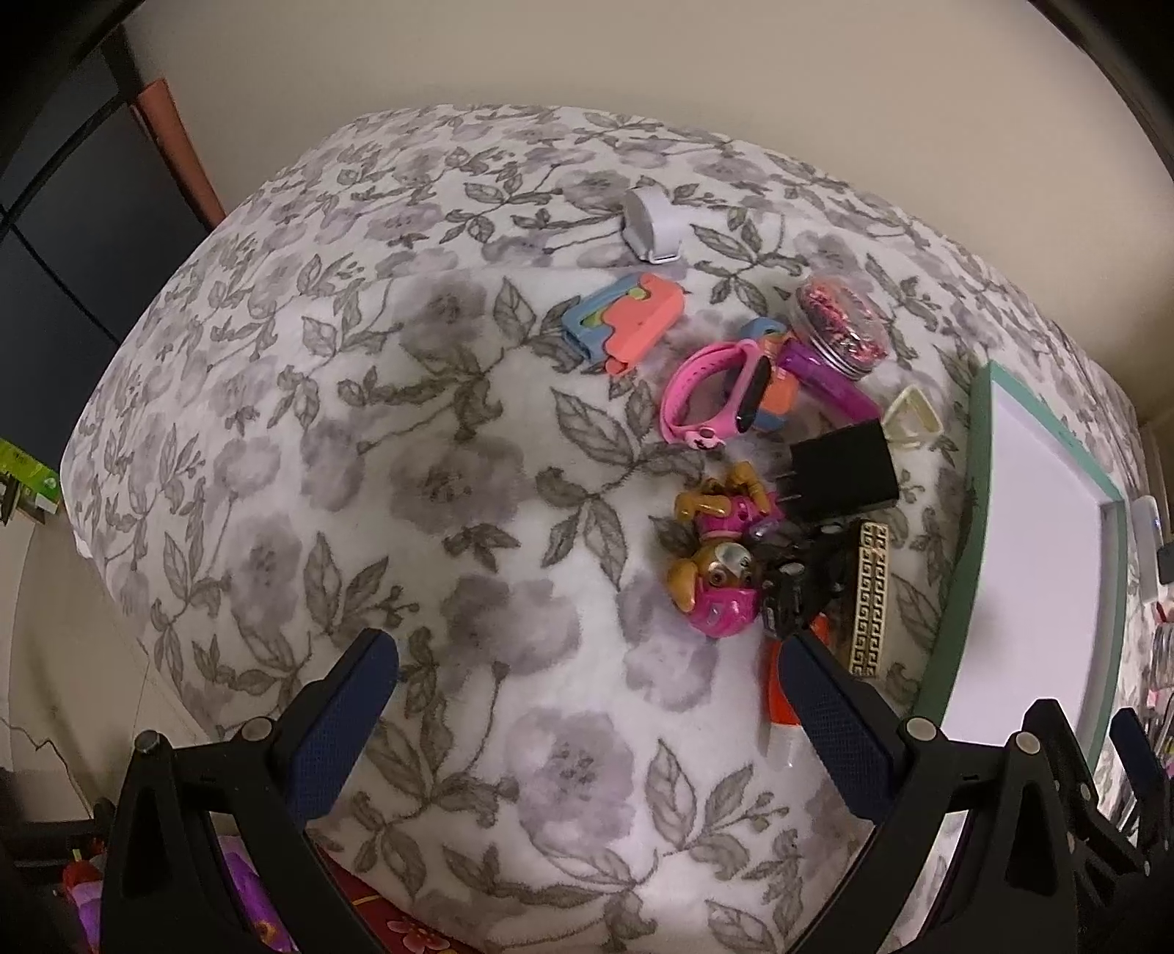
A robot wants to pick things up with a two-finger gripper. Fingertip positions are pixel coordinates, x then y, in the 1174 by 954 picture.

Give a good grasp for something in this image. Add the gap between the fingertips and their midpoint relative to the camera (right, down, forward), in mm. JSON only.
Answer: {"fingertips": [[662, 349], [765, 464]], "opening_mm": 86, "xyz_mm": [67, -54, 227]}

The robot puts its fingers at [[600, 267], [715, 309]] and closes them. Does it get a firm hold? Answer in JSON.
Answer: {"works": false, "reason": "slips"}

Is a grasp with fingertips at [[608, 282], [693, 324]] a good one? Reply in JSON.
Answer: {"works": true}

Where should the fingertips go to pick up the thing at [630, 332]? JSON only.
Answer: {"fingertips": [[577, 299], [674, 352]]}

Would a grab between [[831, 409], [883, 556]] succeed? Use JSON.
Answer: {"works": true}

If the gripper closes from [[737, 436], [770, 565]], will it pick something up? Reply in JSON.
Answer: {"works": false, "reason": "misses"}

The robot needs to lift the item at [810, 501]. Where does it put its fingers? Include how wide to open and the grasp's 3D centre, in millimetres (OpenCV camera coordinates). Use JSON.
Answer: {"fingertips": [[823, 412], [858, 553]], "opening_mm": 79, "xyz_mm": [132, -13, 204]}

